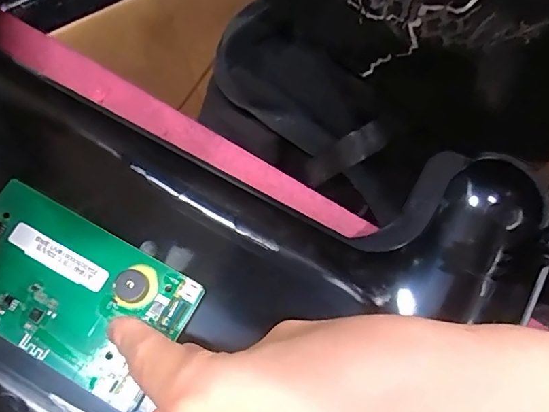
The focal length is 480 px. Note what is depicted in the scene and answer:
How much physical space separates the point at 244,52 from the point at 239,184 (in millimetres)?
254

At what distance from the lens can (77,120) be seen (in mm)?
239

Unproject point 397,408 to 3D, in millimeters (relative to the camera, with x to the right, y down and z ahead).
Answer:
(32, 52, 120)

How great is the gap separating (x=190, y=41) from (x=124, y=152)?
0.443 meters

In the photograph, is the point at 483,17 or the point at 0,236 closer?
the point at 0,236

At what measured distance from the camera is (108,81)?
0.252m

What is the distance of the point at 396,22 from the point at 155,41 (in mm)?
405

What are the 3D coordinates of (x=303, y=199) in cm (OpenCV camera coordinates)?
(1.4, -0.3, 23.5)

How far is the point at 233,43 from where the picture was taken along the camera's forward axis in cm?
45.3

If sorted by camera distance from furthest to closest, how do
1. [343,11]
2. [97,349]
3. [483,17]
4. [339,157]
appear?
[339,157] > [343,11] > [483,17] > [97,349]

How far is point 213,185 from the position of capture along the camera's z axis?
0.230 meters

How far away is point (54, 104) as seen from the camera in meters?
0.240

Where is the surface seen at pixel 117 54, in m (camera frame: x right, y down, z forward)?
(-0.197, -0.190, 0.606)

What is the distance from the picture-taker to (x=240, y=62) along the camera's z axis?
45.1 cm

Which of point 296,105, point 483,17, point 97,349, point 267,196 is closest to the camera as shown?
point 97,349

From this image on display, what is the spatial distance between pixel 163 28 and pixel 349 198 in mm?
357

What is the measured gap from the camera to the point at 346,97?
0.401m

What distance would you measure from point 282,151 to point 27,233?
0.246 m

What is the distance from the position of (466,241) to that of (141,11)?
0.509 m

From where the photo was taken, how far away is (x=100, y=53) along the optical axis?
593 millimetres

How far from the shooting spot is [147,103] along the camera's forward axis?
0.248 meters

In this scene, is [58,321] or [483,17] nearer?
[58,321]

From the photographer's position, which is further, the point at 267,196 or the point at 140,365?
the point at 267,196
